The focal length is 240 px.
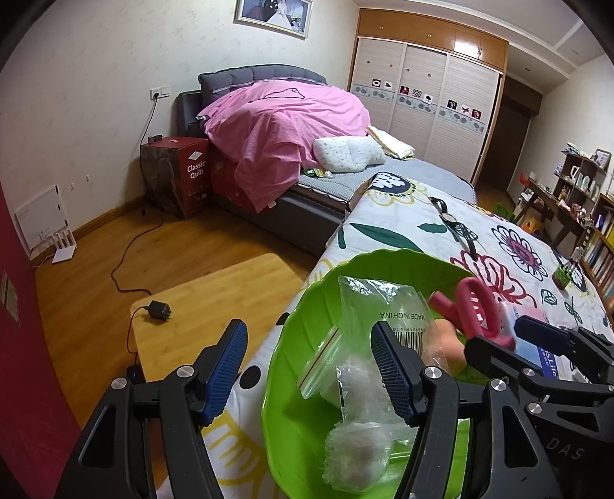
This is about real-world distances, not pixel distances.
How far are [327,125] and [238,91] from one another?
802 mm

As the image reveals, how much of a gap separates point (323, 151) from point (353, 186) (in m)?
0.29

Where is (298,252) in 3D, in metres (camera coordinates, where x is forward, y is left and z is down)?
(1.404, 0.050, 0.017)

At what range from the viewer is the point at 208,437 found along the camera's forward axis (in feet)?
0.38

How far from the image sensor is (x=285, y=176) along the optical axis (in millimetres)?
1286

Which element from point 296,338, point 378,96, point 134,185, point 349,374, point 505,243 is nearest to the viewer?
point 349,374

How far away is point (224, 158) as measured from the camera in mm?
1449

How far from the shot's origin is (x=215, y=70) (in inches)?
62.11

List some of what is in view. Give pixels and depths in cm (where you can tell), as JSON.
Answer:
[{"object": "green bowl", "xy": [385, 257], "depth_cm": 21.6}, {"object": "bent pink foam curler", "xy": [476, 308]}, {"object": "wooden stool", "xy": [213, 300], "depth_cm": 71.7}]

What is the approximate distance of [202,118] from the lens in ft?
4.88

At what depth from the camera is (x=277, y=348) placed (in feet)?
0.43

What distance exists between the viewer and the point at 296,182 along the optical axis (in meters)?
1.29

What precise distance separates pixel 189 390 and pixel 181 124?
2.05 metres

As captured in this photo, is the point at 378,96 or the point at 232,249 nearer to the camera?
the point at 232,249

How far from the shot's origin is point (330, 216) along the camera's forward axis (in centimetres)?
121.2

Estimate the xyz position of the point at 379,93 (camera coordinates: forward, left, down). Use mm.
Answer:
(3110, -1129, -2461)

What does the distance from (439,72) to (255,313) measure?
386.5 centimetres

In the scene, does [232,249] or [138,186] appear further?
[138,186]
